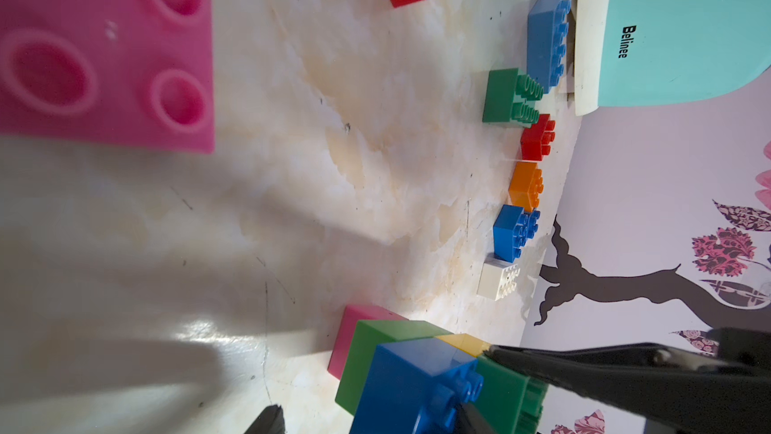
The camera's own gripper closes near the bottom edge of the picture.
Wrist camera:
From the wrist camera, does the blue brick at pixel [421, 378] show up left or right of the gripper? Right, judging by the image.
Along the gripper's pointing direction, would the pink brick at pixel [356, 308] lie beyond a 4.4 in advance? no
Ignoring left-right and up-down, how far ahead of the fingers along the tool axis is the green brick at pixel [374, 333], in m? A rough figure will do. That'd be 0.03 m.
